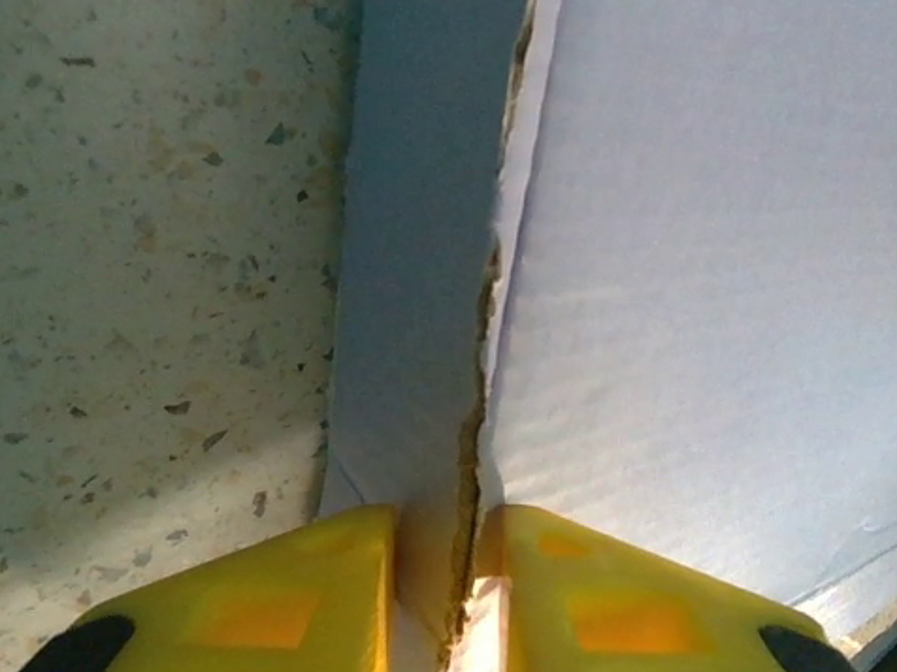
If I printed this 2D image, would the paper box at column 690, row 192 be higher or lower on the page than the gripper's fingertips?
Higher.
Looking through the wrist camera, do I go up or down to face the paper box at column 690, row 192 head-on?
Up.
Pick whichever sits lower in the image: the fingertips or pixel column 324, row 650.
Pixel column 324, row 650.
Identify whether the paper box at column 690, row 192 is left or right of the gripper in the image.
Right.
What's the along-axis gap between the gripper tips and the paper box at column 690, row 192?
2.1 cm.
